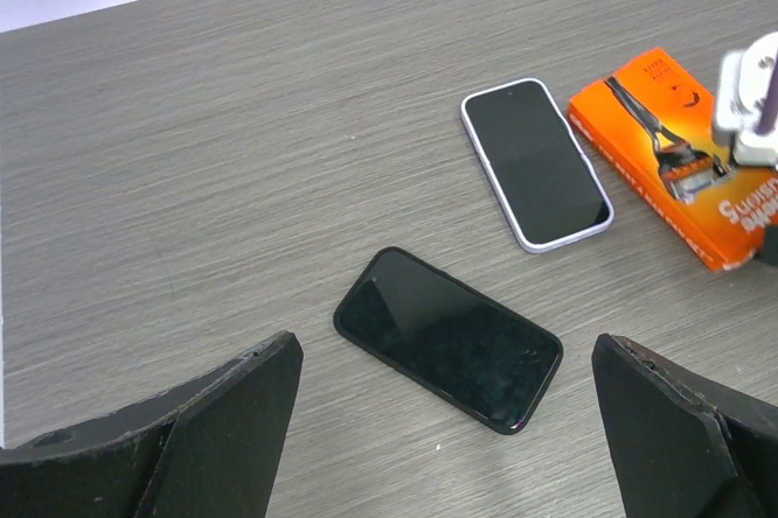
### Approach-axis distance from fingertips to the blk phone at (x=555, y=201), please.
21.2 cm

### Is the blk phone at (x=555, y=201) sitting left or right of the fingertips?
right

### Could you work out how far sideways the hand must move to line up with the orange Gillette box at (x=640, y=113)?
right by 14.5 cm

### How far do the arm's fingertips sit from the black phone at (x=472, y=350)?
19.5 cm

### What advance is still needed to bring the fingertips level with the orange Gillette box?
27.7 cm

